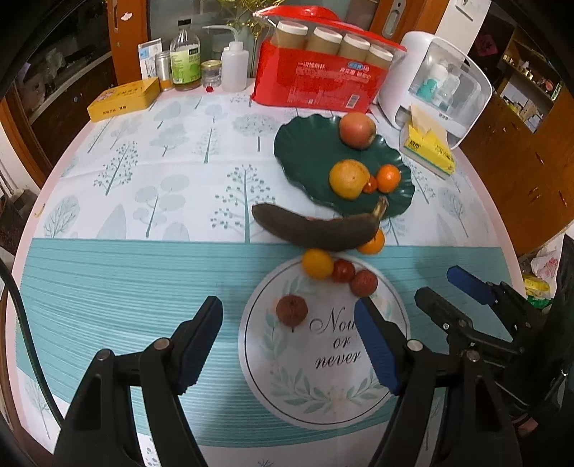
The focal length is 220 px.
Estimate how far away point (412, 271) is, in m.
0.276
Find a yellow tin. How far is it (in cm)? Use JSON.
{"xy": [124, 99], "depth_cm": 32.1}
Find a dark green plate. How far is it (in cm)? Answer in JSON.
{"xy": [305, 151], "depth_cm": 34.2}
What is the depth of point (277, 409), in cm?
17.6
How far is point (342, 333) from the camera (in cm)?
22.4
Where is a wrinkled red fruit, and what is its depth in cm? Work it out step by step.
Position in the image: (291, 310)
Edges: (282, 324), (300, 296)
Apparent span = sqrt((300 - 282)**2 + (324 - 296)**2) = 33 px
Actual span ~ 3.2 cm
Depth = focal length * actual span / apparent span = 220 * 3.2 / 33 = 21.3 cm
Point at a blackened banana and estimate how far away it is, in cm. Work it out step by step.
Position in the image: (316, 230)
Edges: (264, 229), (379, 223)
Apparent span = sqrt((379 - 264)**2 + (229 - 223)**2) = 115 px
Actual span ~ 12.8 cm
Depth = focal length * actual span / apparent span = 220 * 12.8 / 115 = 24.5 cm
